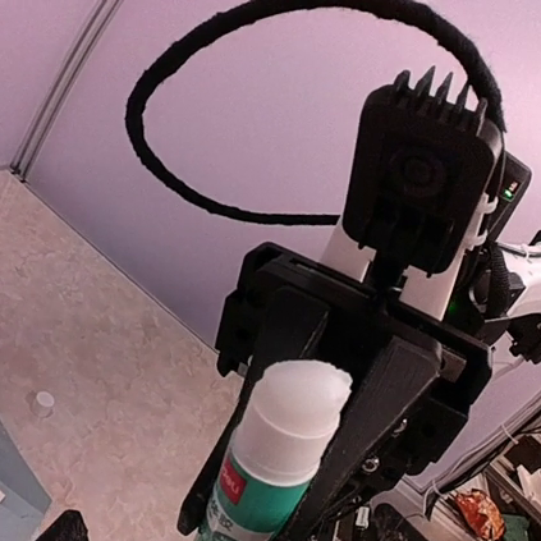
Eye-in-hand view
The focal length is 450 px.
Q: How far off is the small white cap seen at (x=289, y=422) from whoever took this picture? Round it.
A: From the lens, the small white cap seen at (x=289, y=422) is about 8 cm away.
